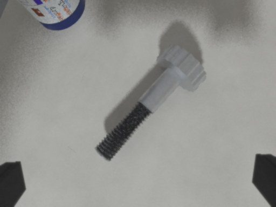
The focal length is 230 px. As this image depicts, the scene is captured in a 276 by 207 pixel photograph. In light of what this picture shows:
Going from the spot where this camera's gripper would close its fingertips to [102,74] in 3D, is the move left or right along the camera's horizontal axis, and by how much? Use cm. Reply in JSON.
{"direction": "left", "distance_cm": 4.1}

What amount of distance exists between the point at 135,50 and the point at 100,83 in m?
0.05

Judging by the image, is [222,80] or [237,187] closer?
[237,187]

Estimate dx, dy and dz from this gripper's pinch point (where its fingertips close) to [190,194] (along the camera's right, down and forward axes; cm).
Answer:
(4.8, 5.4, 11.1)

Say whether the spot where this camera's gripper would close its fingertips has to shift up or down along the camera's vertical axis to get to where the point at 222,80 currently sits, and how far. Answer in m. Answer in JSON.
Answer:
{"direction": "up", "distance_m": 0.054}

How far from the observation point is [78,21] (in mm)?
286

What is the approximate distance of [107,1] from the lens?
0.28 m

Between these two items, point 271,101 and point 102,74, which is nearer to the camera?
point 271,101

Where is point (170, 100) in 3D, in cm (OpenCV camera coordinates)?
(3.3, -0.3, 23.8)

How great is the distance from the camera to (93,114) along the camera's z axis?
0.823ft

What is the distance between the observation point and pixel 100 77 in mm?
260

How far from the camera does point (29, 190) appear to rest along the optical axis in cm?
24.2

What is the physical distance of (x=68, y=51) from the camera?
0.28 meters

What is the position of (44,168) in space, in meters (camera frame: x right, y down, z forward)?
(-0.099, 0.070, 0.245)

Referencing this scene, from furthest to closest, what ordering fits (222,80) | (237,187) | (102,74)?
1. (102,74)
2. (222,80)
3. (237,187)

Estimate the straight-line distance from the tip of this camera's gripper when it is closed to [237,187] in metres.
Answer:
0.14

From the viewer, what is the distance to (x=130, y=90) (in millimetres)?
250

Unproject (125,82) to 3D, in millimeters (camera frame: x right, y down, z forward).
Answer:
(-14, -23, 253)

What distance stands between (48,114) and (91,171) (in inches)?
3.24

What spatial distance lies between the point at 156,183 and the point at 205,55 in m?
0.14

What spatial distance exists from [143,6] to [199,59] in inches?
3.74

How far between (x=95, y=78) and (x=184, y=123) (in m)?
0.11

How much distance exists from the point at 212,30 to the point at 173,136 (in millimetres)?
122

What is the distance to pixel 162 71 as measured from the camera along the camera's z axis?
248 mm

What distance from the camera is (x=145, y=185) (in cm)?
22.2

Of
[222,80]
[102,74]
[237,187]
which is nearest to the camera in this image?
[237,187]
